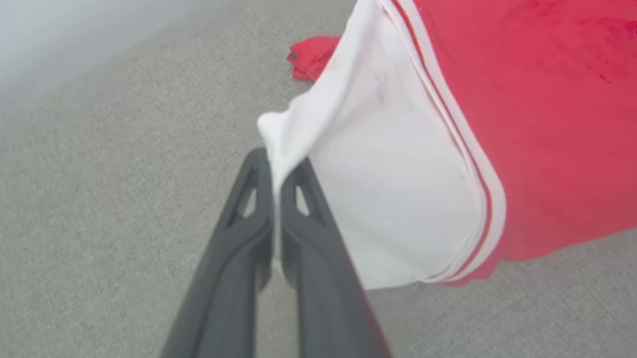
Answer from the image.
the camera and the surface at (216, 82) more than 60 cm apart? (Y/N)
N.
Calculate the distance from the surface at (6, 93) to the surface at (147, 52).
About 29.0 cm, straight-line.
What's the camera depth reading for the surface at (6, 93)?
I'd estimate 52.6 cm.
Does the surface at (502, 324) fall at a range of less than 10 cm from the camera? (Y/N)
N.
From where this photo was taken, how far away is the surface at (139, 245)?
Maybe 29.2 cm.
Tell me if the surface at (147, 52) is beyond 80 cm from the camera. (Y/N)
N.
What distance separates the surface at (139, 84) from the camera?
Close to 35.8 cm.
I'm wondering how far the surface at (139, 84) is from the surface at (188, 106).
I'd say 6.0 cm.
